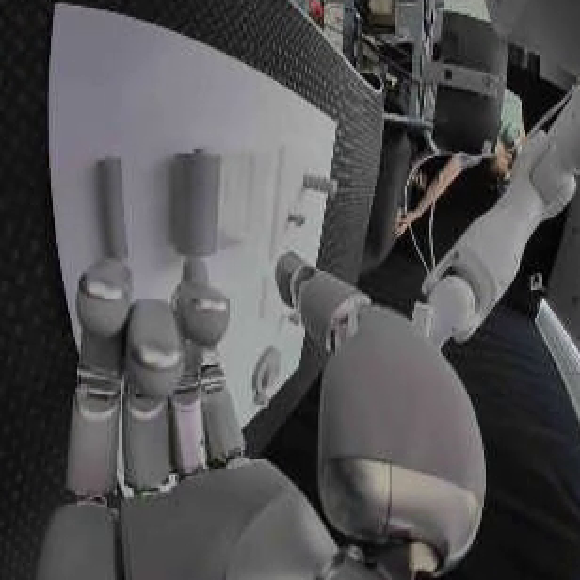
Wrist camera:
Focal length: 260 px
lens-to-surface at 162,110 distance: 0.143 m
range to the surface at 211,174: 0.158 m
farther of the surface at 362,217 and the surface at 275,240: The surface at 362,217
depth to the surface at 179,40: 0.137 m
